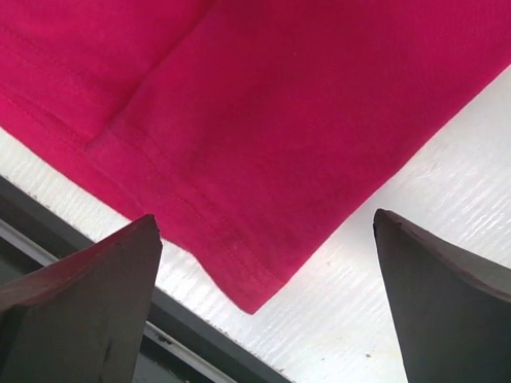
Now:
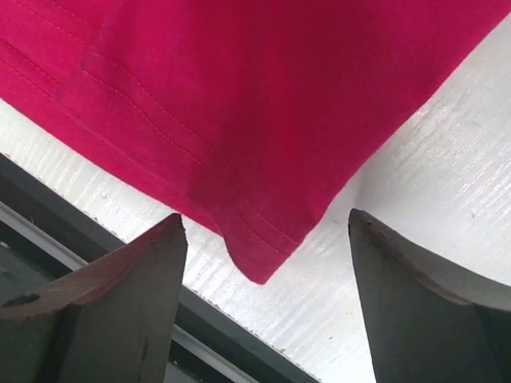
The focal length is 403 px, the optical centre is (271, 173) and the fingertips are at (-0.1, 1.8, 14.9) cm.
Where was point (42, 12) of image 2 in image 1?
[85, 92]
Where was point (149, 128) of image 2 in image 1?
[156, 178]
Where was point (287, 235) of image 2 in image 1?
[273, 274]
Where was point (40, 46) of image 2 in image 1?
[80, 118]
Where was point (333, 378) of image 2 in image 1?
out of view
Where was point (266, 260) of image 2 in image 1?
[255, 293]
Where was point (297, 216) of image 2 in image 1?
[283, 258]
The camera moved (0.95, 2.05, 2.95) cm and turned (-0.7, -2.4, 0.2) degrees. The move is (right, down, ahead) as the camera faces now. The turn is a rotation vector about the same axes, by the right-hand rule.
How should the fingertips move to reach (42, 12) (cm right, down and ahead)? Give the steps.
Match in image 1: (85, 92)
Lens distortion: small
Corrected for the turn = (85, 92) rotated by (0.7, 2.4, -0.2) degrees = (104, 89)
Shift in y = 89 − 12 = 77 px
Pixels from centre = 89 − 173 = -84 px
Depth = (focal length × move down − pixels from centre × move ahead) / shift = (403 × 2.05 − (-84) × 2.95) / 77 = (826.15 − (-247.8)) / 77 = 1073.95 / 77 = 13.9 cm
Right of the camera = (x − centre x) × depth / focal length = (42 − 271) × 13.9 / 403 = -7.9 cm
Down from the camera = (y − centre y) × depth / focal length = (12 − 173) × 13.9 / 403 = -5.6 cm
Offset = (right, down, depth) − fingertips = (-7.9, -5.6, 13.9) − (-0.1, 1.8, 14.9) = (-7.8, -7.4, -1.0) cm
Between the fingers? no
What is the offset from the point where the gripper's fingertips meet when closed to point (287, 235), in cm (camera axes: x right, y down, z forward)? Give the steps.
Match in image 1: (273, 274)
Lens distortion: small
Corrected for the turn = (273, 274) rotated by (0.7, 2.4, -0.2) degrees = (290, 269)
Shift in y = 269 − 235 = 34 px
Pixels from centre = 269 − 173 = 96 px
Depth = (focal length × move down − pixels from centre × move ahead) / shift = (403 × 2.05 − 96 × 2.95) / 34 = (826.15 − 283.2) / 34 = 542.95 / 34 = 16.0 cm
Right of the camera = (x − centre x) × depth / focal length = (287 − 271) × 16.0 / 403 = 0.6 cm
Down from the camera = (y − centre y) × depth / focal length = (235 − 173) × 16.0 / 403 = 2.5 cm
Offset = (right, down, depth) − fingertips = (0.6, 2.5, 16.0) − (-0.1, 1.8, 14.9) = (0.7, 0.7, 1.1) cm
Between the fingers? maybe
